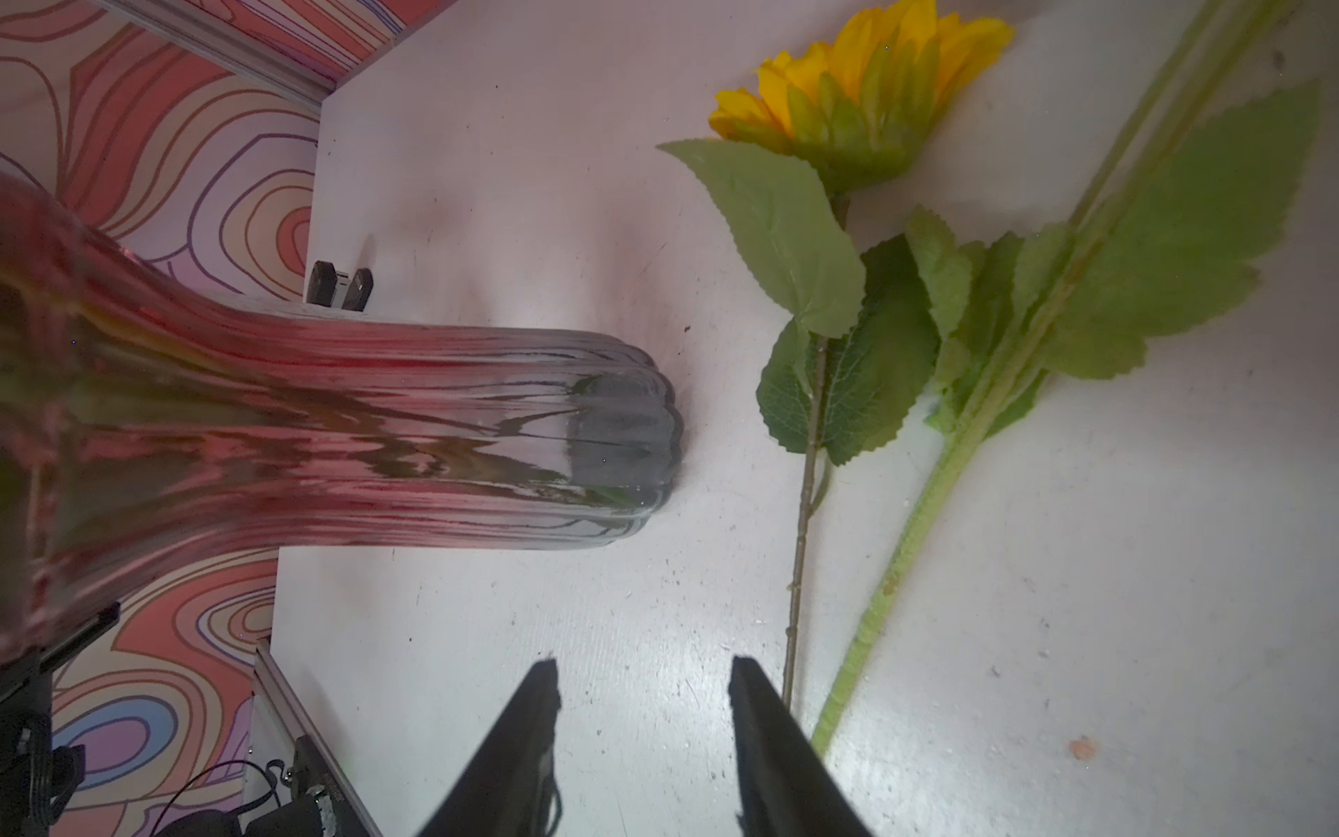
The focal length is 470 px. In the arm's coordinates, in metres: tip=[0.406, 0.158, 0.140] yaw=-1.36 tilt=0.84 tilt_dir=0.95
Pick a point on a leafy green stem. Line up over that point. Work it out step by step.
Leafy green stem: pixel (966, 441)
Spot straight below the gripper: (833, 579)
Gap right in the picture: about 0.050 m
Gap up in the picture: about 0.052 m
Picture right, in the arm's axes = (cos(yaw), sin(yaw)) = (cos(-1.36), sin(-1.36)) = (0.209, -0.978)
Picture up, in the arm's axes = (-sin(yaw), cos(yaw)) = (0.978, 0.209)
Move = gap right * picture right + gap up * picture up = 0.050 * (0.209, -0.978) + 0.052 * (0.978, 0.209) = (0.061, -0.038) m
Target = tip + move = (0.406, 0.158) + (0.061, -0.038) = (0.467, 0.120) m
Length of the move = sqrt(0.061^2 + (-0.038)^2) = 0.072 m
Lined up to begin with (within 0.02 m)? 0.072 >= 0.02, so no
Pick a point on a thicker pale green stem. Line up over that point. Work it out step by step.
Thicker pale green stem: pixel (905, 536)
Spot straight below the gripper: (833, 579)
Gap right in the picture: about 0.029 m
Gap up in the picture: about 0.019 m
Picture right, in the arm's axes = (cos(yaw), sin(yaw)) = (cos(-1.36), sin(-1.36)) = (0.209, -0.978)
Picture up, in the arm's axes = (-sin(yaw), cos(yaw)) = (0.978, 0.209)
Move = gap right * picture right + gap up * picture up = 0.029 * (0.209, -0.978) + 0.019 * (0.978, 0.209) = (0.025, -0.024) m
Target = tip + move = (0.406, 0.158) + (0.025, -0.024) = (0.431, 0.134) m
Length of the move = sqrt(0.025^2 + (-0.024)^2) = 0.035 m
Lined up to begin with (within 0.02 m)? 0.035 >= 0.02, so no
